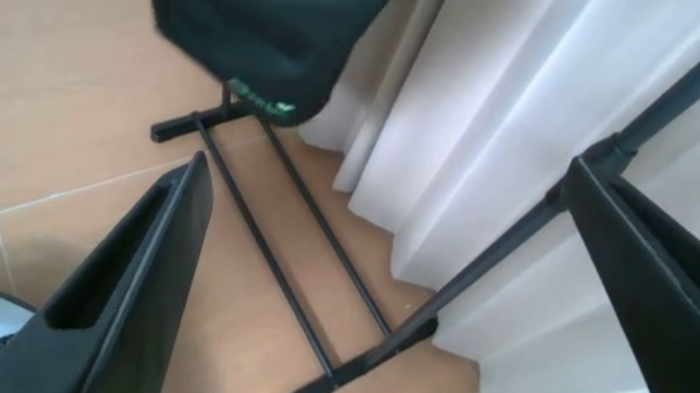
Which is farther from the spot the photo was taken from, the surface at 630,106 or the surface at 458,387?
the surface at 458,387
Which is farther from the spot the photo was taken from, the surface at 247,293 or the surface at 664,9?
the surface at 247,293
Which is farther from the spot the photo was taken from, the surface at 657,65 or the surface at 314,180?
the surface at 314,180
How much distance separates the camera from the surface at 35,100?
1.145 m
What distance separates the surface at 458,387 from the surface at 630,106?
0.724 m
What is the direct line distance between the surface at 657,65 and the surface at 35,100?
1.253 m
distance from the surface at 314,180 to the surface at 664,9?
0.855 m
